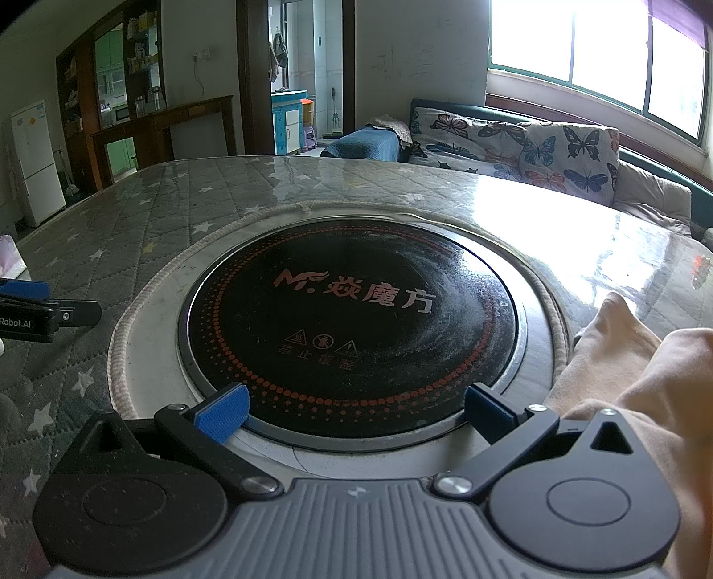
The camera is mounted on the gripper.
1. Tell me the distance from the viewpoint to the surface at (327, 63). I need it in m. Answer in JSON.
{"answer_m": 3.423}
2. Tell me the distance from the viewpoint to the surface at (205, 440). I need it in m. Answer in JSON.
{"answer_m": 0.072}
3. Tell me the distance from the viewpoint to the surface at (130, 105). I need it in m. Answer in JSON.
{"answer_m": 2.160}
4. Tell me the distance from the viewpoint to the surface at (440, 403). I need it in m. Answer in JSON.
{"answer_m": 0.151}
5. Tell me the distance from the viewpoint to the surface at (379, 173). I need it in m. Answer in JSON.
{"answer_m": 0.426}
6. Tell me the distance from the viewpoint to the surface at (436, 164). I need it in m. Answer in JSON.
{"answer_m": 1.398}
